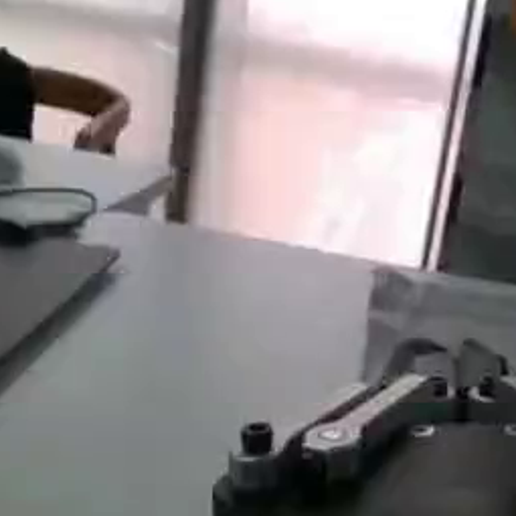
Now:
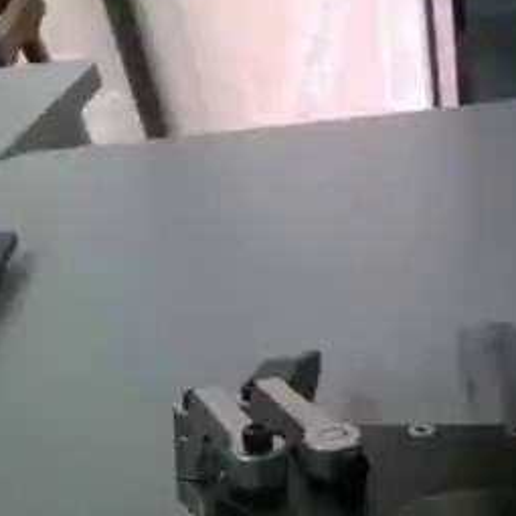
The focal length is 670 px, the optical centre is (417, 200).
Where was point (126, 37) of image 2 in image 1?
[179, 162]
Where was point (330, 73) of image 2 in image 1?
[337, 242]
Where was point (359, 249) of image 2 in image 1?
[329, 322]
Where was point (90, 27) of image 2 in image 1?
[152, 145]
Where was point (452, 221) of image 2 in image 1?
[391, 325]
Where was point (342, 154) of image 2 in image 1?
[335, 272]
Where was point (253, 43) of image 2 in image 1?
[281, 198]
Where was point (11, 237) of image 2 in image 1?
[115, 253]
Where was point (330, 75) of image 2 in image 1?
[336, 244]
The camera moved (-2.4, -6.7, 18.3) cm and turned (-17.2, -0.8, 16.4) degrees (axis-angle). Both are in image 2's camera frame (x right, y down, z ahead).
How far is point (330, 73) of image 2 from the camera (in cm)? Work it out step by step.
Match in image 1: (337, 242)
Lens distortion: small
Without the rotation = (337, 242) rotated by (17.2, 0.8, -16.4) degrees = (331, 61)
Parallax in y = 61 - 73 = -12 px
Pixels from centre = 61 - 200 = -139 px
Depth = (focal length · move down - pixels from centre · move ahead) / parallax = (670 · (-6.7) - (-139) · 18.3) / (-12) = (-4489 - (-2543.7)) / (-12) = -1945.3 / (-12) = 162.1 cm
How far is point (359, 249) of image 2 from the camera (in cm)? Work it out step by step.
Match in image 1: (329, 322)
Lens distortion: small
Without the rotation = (329, 322) rotated by (17.2, 0.8, -16.4) degrees = (349, 140)
Parallax in y = 140 - 249 = -109 px
Pixels from centre = 140 - 200 = -60 px
Depth = (focal length · move down - pixels from centre · move ahead) / parallax = (670 · (-6.7) - (-60) · 18.3) / (-109) = (-4489 - (-1098)) / (-109) = -3391 / (-109) = 31.1 cm
